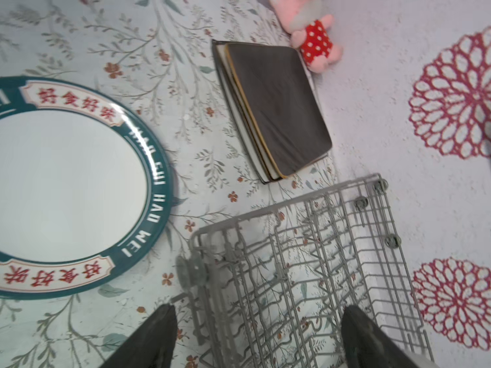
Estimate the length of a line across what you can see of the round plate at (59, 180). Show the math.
True span: about 18.0 cm
Edge pixels: (59, 80), (59, 296)
Apparent span = 296 - 80 = 216 px
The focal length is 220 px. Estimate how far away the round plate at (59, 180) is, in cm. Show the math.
Distance = focal length * true span / apparent span = 220 * 18.0 / 216 = 18.3 cm
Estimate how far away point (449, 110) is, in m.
0.429
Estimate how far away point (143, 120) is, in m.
0.274
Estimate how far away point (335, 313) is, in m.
0.429
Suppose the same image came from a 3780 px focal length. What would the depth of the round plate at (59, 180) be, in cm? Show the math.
Distance = focal length * true span / apparent span = 3780 * 18.0 / 216 = 315.0 cm
